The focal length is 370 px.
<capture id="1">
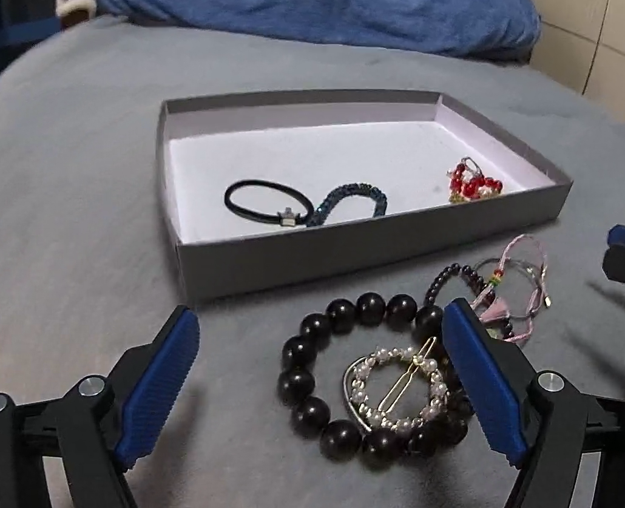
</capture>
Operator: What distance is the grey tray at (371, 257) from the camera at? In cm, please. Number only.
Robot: 19.5
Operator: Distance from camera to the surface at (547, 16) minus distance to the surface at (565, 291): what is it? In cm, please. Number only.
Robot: 105.4
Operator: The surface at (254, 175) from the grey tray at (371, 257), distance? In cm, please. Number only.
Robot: 11.6
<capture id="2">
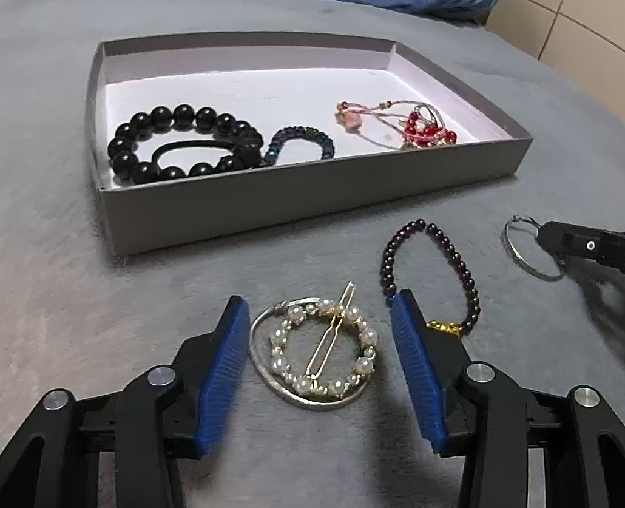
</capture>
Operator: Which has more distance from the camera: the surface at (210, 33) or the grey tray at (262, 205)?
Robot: surface at (210, 33)
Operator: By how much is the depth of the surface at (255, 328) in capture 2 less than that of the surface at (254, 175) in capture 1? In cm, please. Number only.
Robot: 12.5
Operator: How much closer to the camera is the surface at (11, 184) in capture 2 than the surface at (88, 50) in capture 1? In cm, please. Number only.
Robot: 33.5
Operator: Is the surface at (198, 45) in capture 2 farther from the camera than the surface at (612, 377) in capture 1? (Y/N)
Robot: Y
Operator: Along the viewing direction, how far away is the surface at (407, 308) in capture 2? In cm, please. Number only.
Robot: 10.8
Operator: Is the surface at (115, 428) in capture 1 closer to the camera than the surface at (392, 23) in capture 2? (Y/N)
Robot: Y
